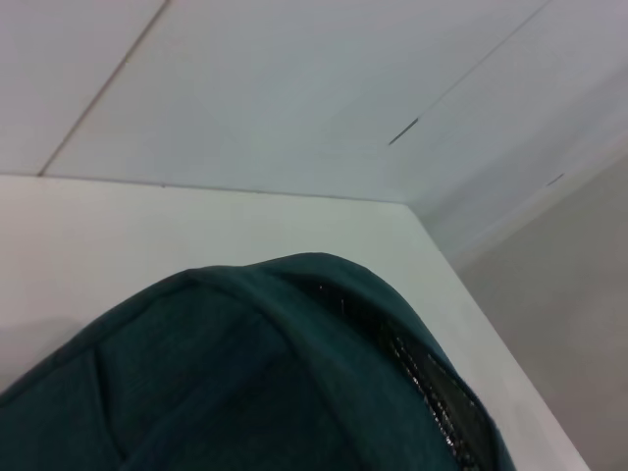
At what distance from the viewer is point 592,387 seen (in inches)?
64.91

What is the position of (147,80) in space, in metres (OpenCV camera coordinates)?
(-0.106, -0.104, 0.398)

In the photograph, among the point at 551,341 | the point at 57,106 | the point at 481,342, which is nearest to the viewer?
the point at 57,106

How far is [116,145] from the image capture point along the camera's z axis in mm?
440

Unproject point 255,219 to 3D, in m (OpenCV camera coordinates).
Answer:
(-0.052, -0.019, 0.594)

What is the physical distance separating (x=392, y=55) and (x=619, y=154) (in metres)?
1.18

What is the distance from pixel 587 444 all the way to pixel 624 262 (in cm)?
51.6

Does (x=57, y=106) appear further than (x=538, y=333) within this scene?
No

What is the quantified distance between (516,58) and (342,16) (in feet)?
0.99

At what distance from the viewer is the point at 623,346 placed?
1.61m

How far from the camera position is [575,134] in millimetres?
1075

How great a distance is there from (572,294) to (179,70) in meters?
1.52

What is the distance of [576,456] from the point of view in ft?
2.75

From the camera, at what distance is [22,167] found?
410 millimetres

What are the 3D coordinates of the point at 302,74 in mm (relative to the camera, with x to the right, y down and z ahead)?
(-4, -132, 479)

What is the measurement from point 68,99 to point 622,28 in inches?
26.63

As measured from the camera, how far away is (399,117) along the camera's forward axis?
0.64 m

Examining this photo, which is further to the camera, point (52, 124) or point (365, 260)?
point (365, 260)

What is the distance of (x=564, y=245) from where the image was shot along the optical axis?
1.66 meters

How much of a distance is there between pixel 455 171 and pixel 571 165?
526 millimetres

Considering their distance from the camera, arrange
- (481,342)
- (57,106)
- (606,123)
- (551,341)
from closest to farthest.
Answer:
(57,106) → (481,342) → (606,123) → (551,341)

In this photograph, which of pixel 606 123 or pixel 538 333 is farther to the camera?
pixel 538 333

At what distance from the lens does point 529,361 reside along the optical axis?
1725 mm
